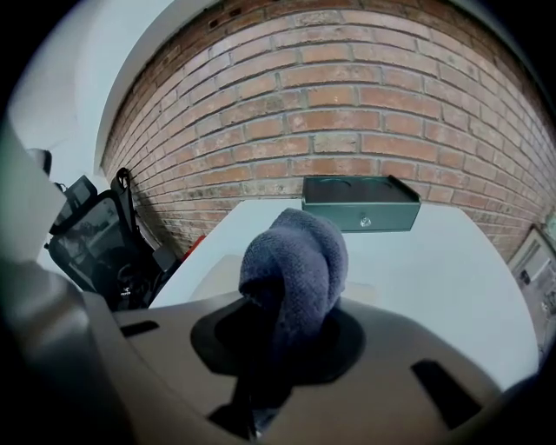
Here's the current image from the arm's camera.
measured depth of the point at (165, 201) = 26.0 in
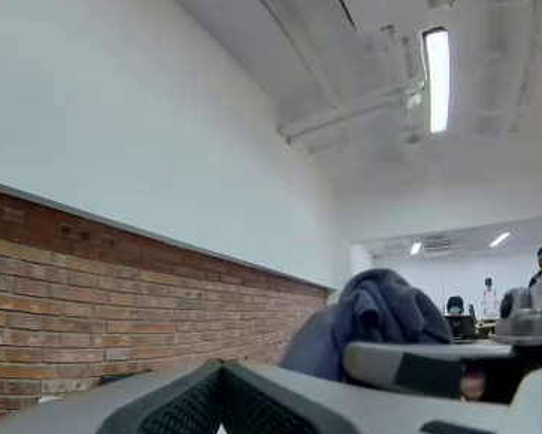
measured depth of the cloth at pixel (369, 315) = 5.8 in
